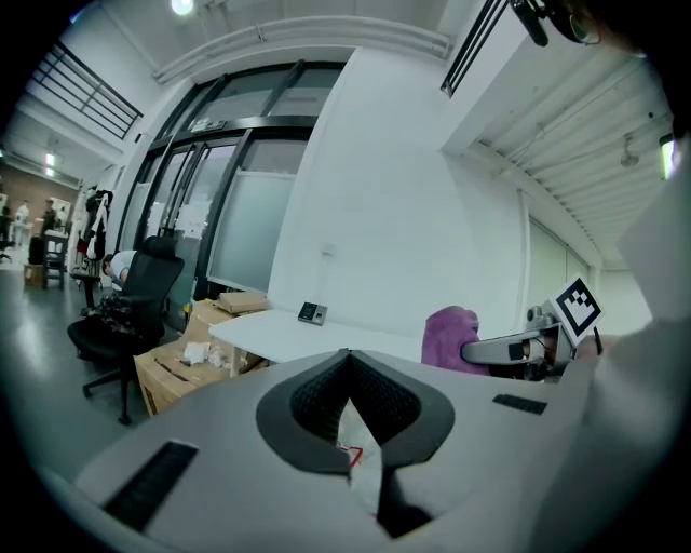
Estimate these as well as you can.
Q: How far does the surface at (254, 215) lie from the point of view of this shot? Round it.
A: 59 inches
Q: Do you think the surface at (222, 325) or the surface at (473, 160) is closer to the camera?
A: the surface at (222, 325)
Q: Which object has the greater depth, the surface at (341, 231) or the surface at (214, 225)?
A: the surface at (214, 225)
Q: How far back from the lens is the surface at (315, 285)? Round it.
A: 45 inches
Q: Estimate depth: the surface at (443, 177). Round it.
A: 47 inches
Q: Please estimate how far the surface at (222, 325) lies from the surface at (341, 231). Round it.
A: 37 inches
